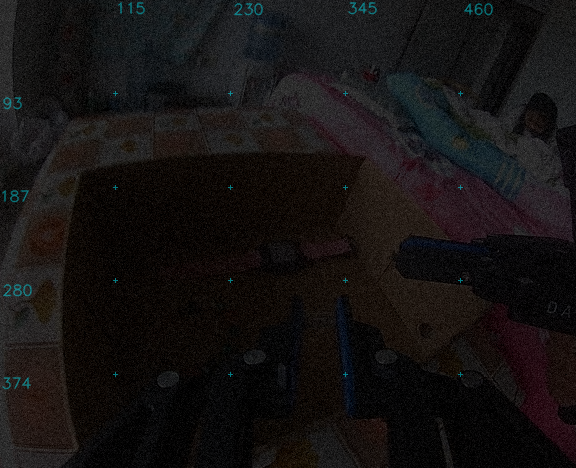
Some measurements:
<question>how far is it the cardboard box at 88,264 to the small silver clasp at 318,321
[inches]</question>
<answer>7.0</answer>
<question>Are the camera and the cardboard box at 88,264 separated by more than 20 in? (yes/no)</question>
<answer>no</answer>
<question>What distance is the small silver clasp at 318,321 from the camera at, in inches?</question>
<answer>5.1</answer>
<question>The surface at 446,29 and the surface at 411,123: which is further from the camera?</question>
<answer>surface at 446,29</answer>
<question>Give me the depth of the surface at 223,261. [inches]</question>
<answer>11.6</answer>
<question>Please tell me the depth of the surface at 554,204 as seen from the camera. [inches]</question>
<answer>19.3</answer>
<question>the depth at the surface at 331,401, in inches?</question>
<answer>8.4</answer>
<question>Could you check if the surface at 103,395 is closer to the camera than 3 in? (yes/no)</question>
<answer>no</answer>
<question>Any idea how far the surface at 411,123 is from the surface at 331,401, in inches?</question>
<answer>30.0</answer>
